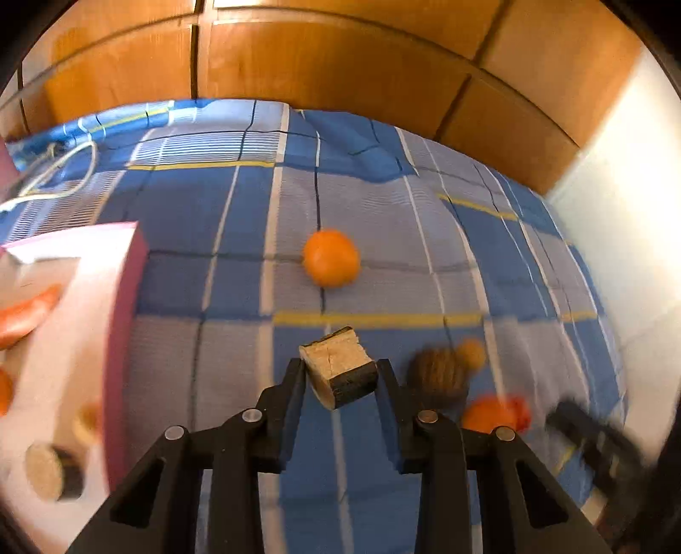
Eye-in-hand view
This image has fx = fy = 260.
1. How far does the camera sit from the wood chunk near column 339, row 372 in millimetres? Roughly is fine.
approx. 101 mm
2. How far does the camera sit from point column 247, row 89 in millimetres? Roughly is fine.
approx. 257 mm
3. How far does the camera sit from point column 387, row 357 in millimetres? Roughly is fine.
approx. 162 mm
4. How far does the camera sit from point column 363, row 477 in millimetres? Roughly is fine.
approx. 119 mm
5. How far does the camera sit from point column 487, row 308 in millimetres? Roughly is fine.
approx. 192 mm
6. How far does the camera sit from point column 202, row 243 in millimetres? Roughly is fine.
approx. 169 mm
